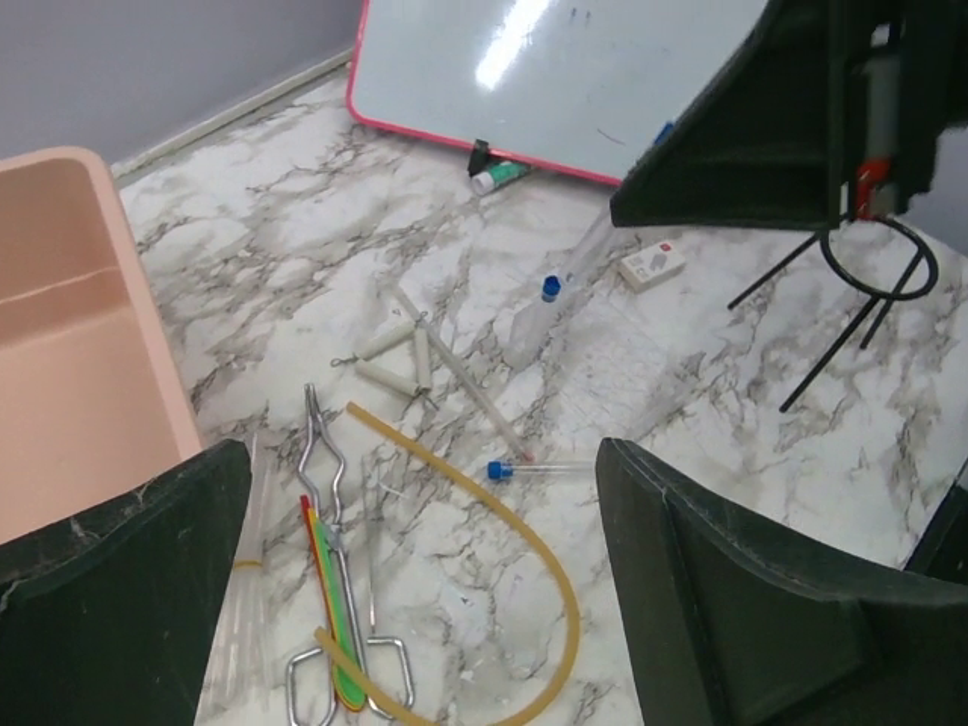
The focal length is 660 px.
Query: Which side of the amber rubber tube at pixel (360, 415), left or right in the camera view, faces away from the blue plastic cap at pixel (552, 286)?
[A] right
[B] left
Result: B
Query: Suppose a straight sweep across the picture passes the blue plastic cap at pixel (552, 286) and then the amber rubber tube at pixel (360, 415). Does it end on the left or right side?
[A] left
[B] right
Result: A
